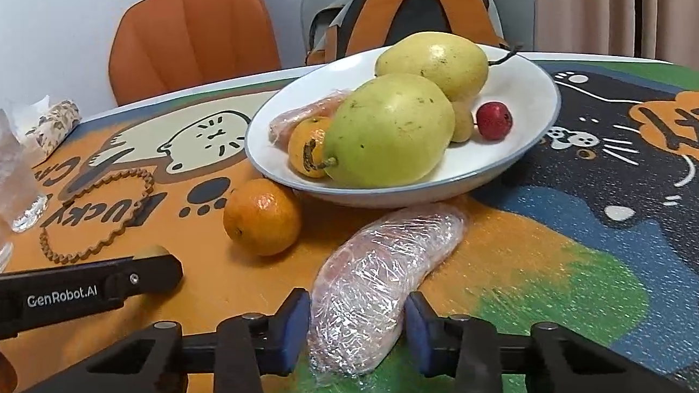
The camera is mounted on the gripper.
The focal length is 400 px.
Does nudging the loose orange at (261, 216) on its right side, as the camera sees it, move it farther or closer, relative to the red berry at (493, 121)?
farther
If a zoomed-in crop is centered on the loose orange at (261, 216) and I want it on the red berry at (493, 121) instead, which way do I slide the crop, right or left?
right
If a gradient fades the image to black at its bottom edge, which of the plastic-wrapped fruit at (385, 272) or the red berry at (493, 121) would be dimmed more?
the plastic-wrapped fruit
